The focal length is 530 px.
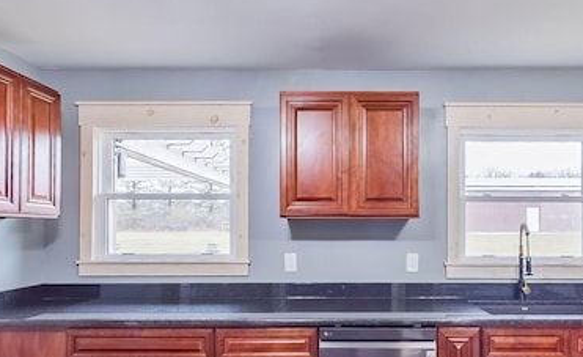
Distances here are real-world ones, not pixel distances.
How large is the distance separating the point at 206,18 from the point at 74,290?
6.37ft

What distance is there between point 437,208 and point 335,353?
1214 millimetres

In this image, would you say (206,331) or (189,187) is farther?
(189,187)

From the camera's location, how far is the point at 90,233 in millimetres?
3465

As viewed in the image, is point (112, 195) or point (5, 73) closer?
point (5, 73)

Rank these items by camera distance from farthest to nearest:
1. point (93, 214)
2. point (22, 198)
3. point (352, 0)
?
point (93, 214) → point (22, 198) → point (352, 0)

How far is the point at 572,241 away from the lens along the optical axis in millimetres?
3240

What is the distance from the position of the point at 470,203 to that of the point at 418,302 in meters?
0.73

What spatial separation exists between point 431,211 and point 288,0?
159cm

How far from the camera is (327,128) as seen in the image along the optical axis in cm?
303

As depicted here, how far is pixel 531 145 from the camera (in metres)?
3.32

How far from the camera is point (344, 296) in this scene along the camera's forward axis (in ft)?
10.8

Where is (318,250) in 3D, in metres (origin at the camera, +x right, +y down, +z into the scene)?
(0.18, 0.47, 3.35)

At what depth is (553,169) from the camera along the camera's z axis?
3293 mm

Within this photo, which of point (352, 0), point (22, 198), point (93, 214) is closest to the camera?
point (352, 0)

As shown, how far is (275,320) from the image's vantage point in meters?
2.66

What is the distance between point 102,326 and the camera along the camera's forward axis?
2722mm

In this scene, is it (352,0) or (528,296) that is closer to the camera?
(352,0)

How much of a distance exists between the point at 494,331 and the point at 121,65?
2695mm

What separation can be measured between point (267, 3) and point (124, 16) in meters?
0.72

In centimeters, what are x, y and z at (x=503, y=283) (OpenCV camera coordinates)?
(135, 67, 319)

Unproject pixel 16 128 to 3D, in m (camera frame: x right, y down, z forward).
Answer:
(-1.37, -0.24, 2.84)

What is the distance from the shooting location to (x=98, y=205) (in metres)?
3.51
